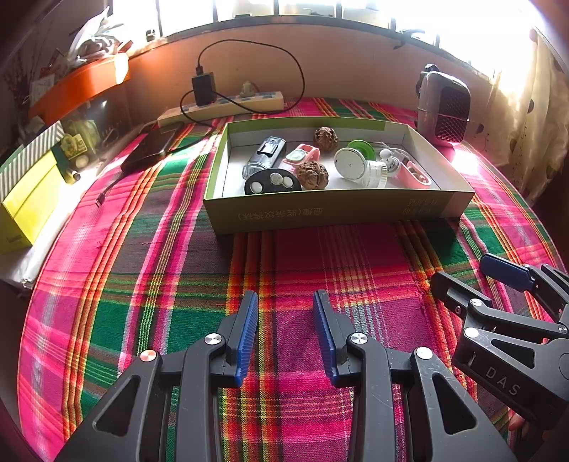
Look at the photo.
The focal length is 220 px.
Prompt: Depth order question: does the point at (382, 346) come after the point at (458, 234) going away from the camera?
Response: No.

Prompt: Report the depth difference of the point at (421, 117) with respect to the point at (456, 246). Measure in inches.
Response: 4.3 inches.

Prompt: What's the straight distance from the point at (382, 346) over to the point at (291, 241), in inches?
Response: 4.0 inches.

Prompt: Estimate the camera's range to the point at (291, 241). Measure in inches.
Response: 6.2 inches.

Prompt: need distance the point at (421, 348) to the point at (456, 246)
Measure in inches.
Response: 5.4 inches.

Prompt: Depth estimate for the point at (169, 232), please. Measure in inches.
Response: 6.6 inches.

